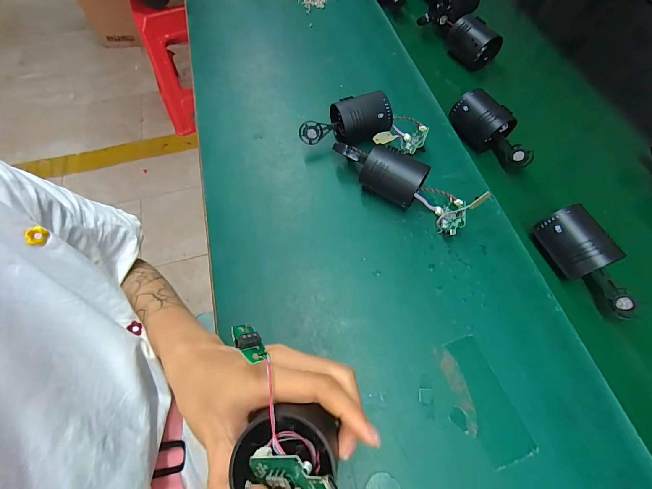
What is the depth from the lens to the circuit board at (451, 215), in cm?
37.2
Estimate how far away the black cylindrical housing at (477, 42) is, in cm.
52.4
